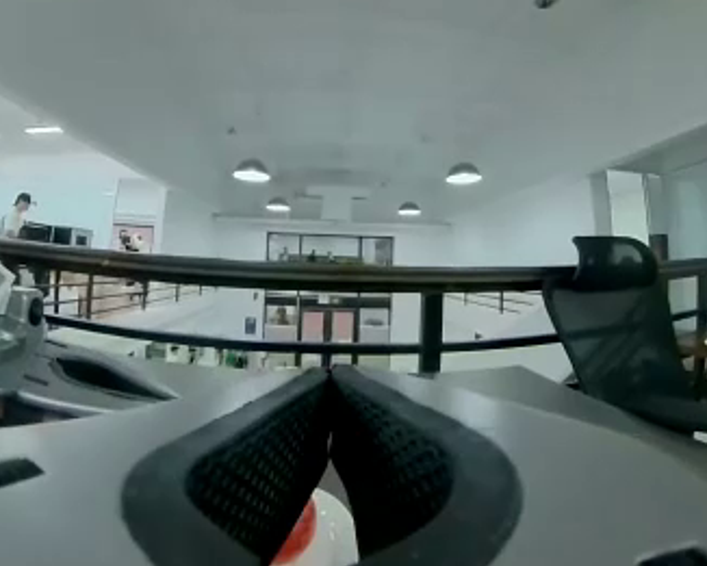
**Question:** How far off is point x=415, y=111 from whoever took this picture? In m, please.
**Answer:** 4.34

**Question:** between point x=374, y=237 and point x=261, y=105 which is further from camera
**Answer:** point x=374, y=237

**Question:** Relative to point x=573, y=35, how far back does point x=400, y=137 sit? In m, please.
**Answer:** 2.59

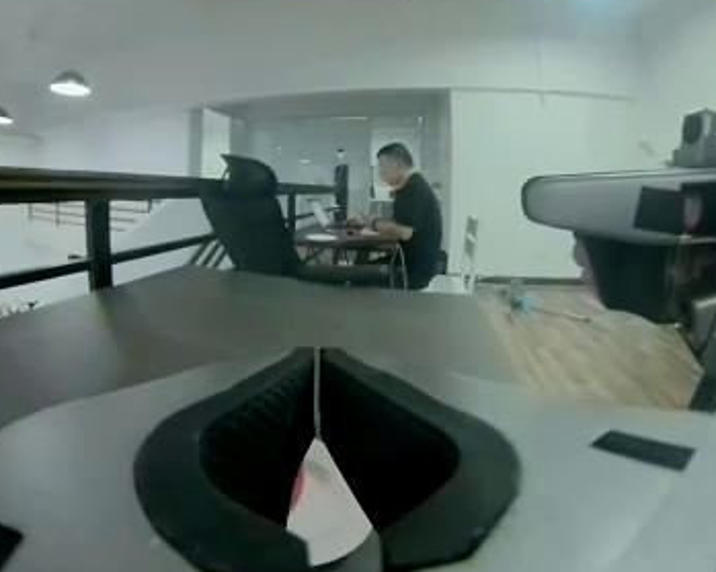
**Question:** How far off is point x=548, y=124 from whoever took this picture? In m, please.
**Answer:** 2.77

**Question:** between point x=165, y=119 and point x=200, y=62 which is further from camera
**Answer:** point x=165, y=119

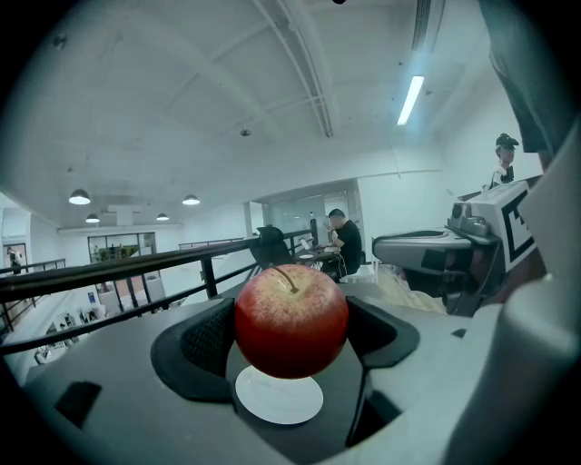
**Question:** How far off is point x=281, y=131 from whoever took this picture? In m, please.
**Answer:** 2.95

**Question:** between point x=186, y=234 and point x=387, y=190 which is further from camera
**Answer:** point x=186, y=234

